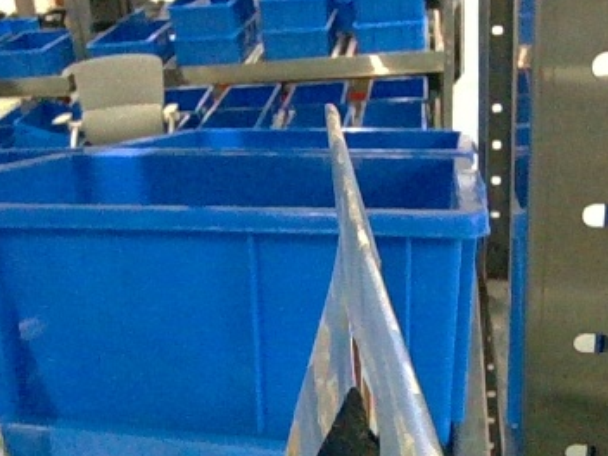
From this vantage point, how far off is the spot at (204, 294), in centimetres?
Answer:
45.3 cm or so.
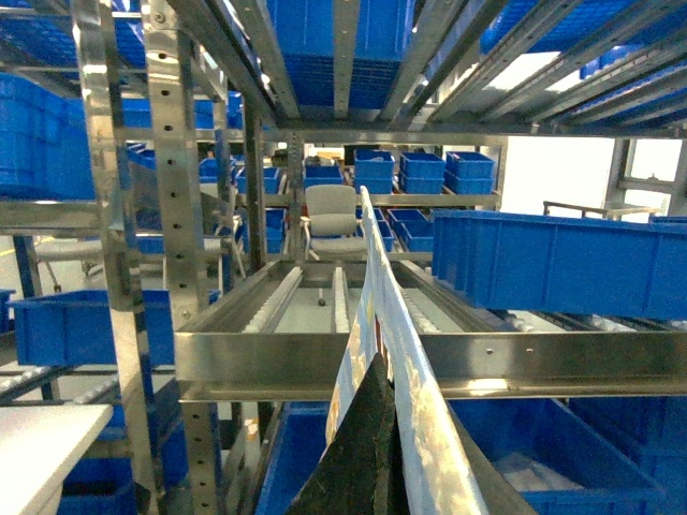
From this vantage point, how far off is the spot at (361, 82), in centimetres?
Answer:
103.3 cm or so.
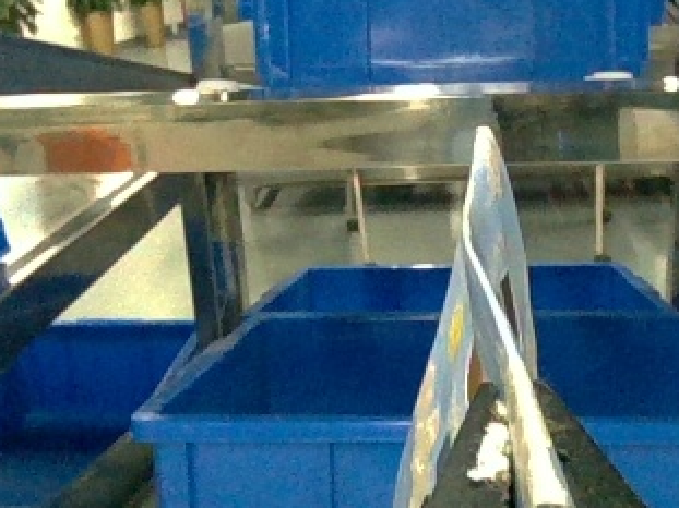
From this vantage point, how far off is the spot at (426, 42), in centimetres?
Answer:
73.7 cm or so.
